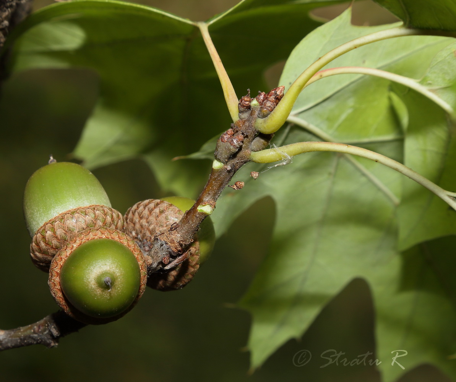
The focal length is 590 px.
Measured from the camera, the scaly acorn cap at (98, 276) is 11 centimeters away.
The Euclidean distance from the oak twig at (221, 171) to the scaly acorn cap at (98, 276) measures 3 centimeters.
